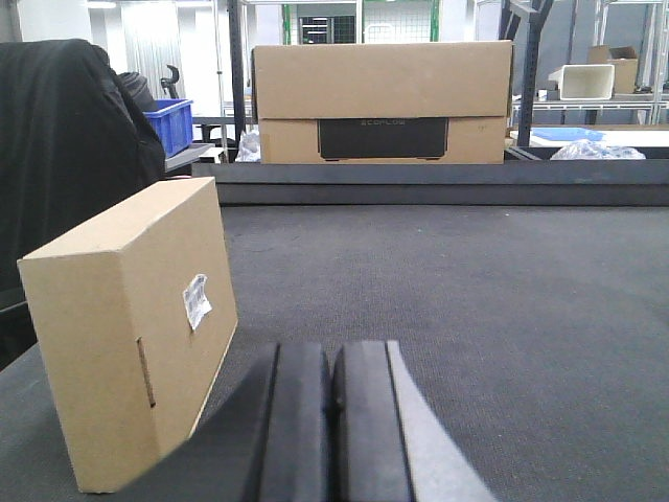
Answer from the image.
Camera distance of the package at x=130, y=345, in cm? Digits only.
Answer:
28.4
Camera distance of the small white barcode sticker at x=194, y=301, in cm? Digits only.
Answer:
38.3
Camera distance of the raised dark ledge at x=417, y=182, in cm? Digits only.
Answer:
95.5
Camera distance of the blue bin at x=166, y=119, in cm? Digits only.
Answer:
164.5
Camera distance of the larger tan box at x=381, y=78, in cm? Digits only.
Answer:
93.2
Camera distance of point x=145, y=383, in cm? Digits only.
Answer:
29.2
